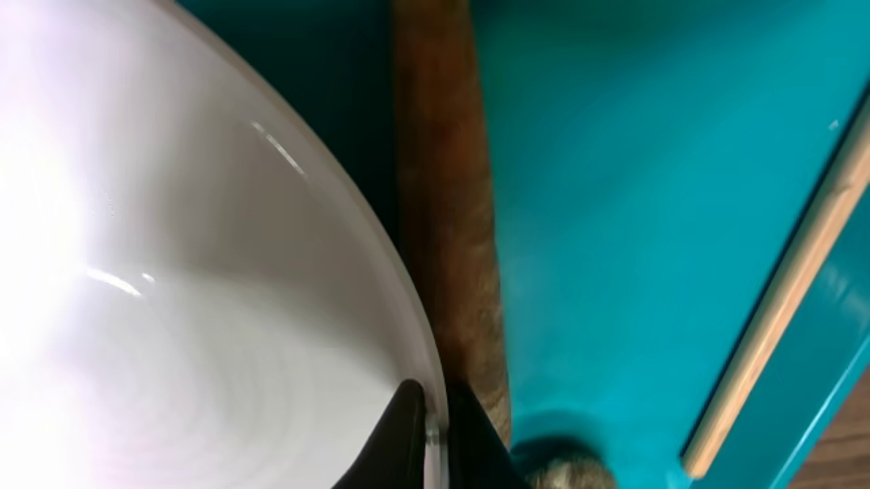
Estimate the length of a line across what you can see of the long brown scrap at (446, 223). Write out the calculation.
Actual span ≈ 2.0 cm
Edge pixels: (401, 227), (494, 219)
Span in the image = √((494 - 401)² + (227 - 219)²) = 93 px
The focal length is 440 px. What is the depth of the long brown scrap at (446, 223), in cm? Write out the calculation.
Depth = focal length × actual span / span in the image = 440 × 2.0 / 93 = 9.5 cm
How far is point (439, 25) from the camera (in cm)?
8.1
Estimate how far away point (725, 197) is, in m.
0.103
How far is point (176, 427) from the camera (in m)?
0.114
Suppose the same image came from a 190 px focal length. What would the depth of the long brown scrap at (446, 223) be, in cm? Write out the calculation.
Depth = focal length × actual span / span in the image = 190 × 2.0 / 93 = 4.1 cm
